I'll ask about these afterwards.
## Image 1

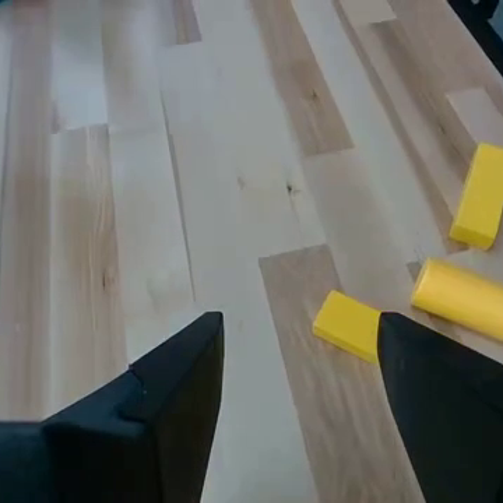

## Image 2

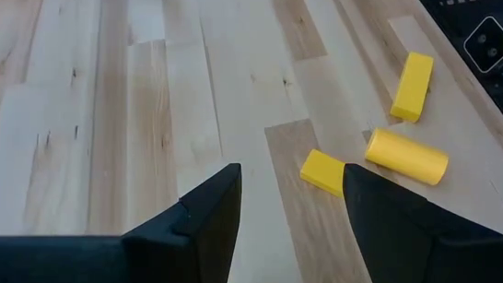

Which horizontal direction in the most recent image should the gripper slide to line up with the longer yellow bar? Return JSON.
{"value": "right"}
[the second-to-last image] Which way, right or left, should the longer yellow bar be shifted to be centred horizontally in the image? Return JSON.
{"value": "left"}
